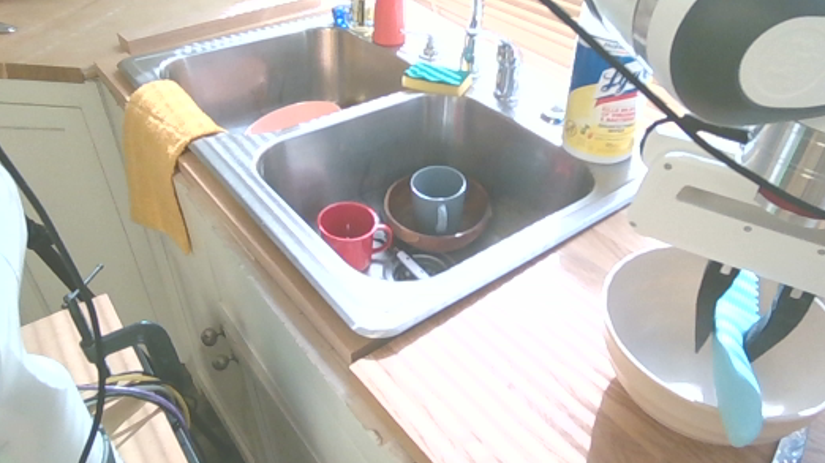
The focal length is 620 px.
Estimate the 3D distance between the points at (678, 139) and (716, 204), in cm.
5.0
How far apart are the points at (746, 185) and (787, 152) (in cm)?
4.4
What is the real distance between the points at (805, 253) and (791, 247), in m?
0.009
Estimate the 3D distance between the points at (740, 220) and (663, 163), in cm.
6.1
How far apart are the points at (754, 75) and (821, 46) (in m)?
0.028
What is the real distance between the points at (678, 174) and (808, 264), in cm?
9.7
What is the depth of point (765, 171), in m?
0.368
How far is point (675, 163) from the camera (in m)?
0.410
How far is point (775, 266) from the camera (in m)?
0.408
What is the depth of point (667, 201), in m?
0.426
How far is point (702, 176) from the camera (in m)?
0.404
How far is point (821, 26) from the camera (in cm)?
26.7
